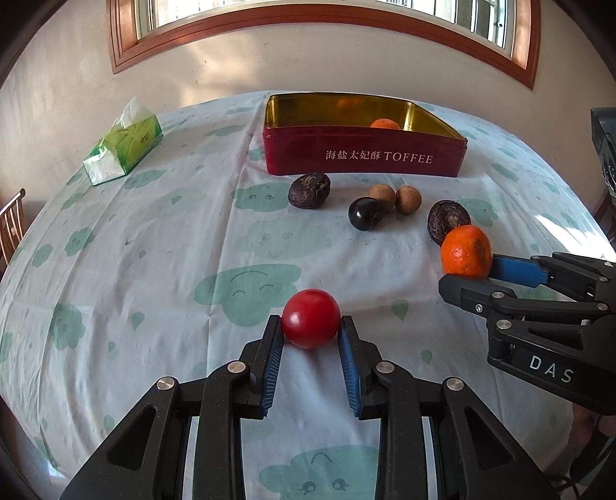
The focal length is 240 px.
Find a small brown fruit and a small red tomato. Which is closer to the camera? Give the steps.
Small brown fruit: pixel (407, 197), depth ≈ 17.5 cm
Small red tomato: pixel (311, 315), depth ≈ 10.5 cm
Comparison: 10.5 < 17.5
Closer: small red tomato
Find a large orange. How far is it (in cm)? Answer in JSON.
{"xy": [465, 249], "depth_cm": 12.5}
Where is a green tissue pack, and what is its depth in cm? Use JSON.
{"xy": [135, 132], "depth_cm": 25.8}
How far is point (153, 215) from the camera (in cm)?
19.4
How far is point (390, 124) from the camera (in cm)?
25.4
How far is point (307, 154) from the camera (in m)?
0.212
